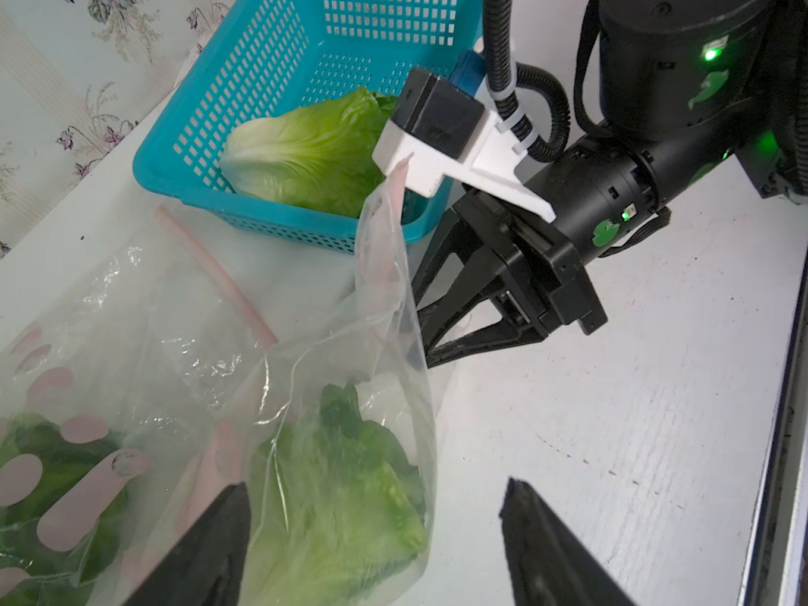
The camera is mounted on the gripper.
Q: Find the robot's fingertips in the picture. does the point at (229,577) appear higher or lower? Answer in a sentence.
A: In the picture, the point at (229,577) appears lower than the robot's fingertips.
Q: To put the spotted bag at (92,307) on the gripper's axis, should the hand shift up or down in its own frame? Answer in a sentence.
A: In the gripper frame, the vertical direction toward the spotted bag at (92,307) is down.
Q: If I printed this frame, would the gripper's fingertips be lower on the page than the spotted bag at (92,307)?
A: Yes.
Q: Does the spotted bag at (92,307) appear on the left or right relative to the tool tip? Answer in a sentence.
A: In this image, the spotted bag at (92,307) sits on the gripper's left.
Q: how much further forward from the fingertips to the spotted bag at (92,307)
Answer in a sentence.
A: Moving straight along its axis, the tool tip reaches the level of the spotted bag at (92,307) after 28.0 centimeters.
